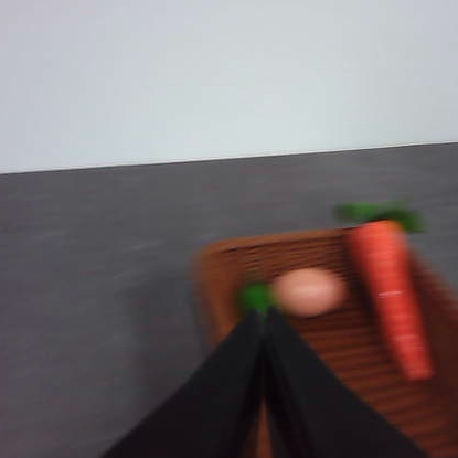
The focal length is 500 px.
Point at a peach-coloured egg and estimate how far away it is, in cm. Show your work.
Location: (312, 291)
Edge pixels: (306, 268), (312, 316)
Span in the image = sqrt((312 - 306)**2 + (316 - 268)**2) = 48 px
Real span ~ 4.2 cm
Depth = focal length * real span / span in the image = 500 * 4.2 / 48 = 43.8 cm
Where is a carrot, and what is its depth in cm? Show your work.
Location: (379, 244)
Edge pixels: (372, 222), (411, 378)
Span in the image = sqrt((411 - 372)**2 + (378 - 222)**2) = 161 px
Real span ~ 13.6 cm
Depth = focal length * real span / span in the image = 500 * 13.6 / 161 = 42.2 cm
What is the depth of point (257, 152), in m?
0.78
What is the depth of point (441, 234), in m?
0.61
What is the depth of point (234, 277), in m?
0.46
